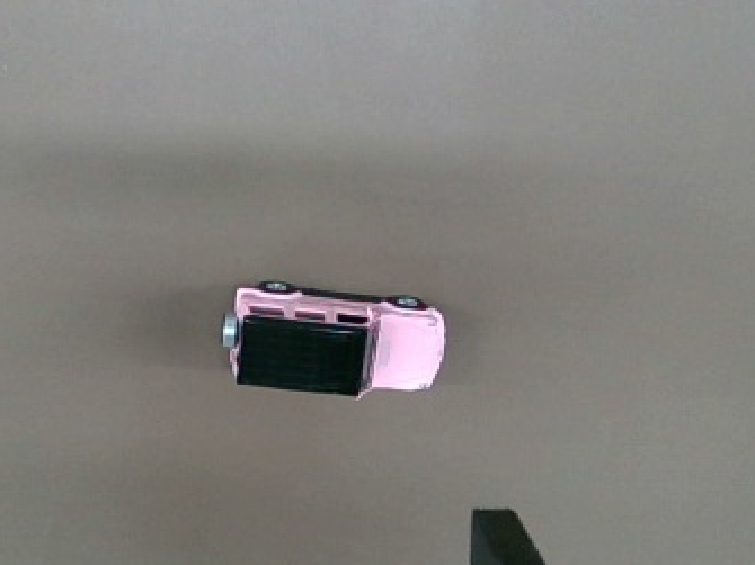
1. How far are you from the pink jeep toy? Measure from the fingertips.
~32.2 cm
